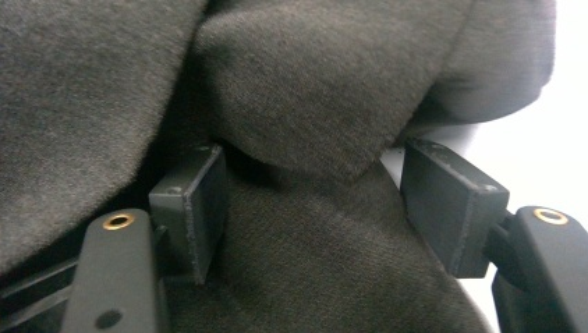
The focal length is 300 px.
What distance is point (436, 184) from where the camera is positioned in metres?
0.087

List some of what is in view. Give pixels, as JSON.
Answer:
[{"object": "cloth", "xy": [298, 84]}]

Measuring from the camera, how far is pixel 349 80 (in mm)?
95

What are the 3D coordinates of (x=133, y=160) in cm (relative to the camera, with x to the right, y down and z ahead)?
(-5.0, -0.2, 9.4)

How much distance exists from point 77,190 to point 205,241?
44mm

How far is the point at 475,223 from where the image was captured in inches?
2.93

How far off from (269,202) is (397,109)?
53 mm

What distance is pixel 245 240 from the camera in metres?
0.100

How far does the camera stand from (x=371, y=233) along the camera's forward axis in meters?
0.099

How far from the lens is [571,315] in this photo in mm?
47

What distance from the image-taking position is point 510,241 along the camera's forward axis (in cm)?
6.8

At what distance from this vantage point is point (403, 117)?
8.4 cm

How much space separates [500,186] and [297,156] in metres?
0.055

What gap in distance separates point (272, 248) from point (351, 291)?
28 millimetres

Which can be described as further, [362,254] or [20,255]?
[362,254]

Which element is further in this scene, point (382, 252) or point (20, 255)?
point (382, 252)

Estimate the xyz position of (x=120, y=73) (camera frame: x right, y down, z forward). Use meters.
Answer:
(-0.051, -0.028, 0.089)
